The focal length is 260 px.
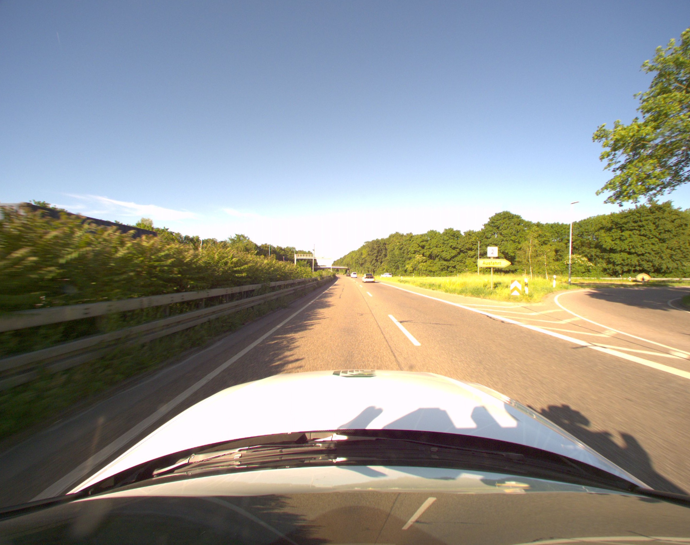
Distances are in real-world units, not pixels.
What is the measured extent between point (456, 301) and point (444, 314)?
15.4ft

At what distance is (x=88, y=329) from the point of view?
3.74 metres

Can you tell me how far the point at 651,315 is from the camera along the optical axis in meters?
9.87

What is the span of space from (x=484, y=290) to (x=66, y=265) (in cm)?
1666

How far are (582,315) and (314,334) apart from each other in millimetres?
9834

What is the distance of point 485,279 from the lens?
889 inches

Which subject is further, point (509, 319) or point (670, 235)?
point (670, 235)

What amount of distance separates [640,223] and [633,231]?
202 centimetres

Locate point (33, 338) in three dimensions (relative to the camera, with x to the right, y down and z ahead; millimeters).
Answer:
(-3288, 686, 2818)

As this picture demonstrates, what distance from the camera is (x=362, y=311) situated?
10494 millimetres

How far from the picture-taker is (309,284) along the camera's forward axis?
21849 mm

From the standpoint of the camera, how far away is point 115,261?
454 centimetres

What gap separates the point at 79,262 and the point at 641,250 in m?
75.5

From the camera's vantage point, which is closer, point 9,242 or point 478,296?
point 9,242

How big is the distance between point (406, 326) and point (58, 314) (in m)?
6.77

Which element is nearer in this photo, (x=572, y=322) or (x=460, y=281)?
(x=572, y=322)

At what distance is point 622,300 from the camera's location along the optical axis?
50.4ft

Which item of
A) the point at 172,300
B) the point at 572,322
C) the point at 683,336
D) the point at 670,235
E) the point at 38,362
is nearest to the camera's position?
the point at 38,362

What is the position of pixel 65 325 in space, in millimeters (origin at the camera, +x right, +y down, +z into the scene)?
(-3755, 700, 3580)

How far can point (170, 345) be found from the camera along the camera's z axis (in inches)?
187

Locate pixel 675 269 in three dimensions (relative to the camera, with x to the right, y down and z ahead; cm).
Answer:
(6225, -48, 4741)

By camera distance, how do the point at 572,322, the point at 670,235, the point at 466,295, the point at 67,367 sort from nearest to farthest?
the point at 67,367
the point at 572,322
the point at 466,295
the point at 670,235

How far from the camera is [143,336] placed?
14.4 feet
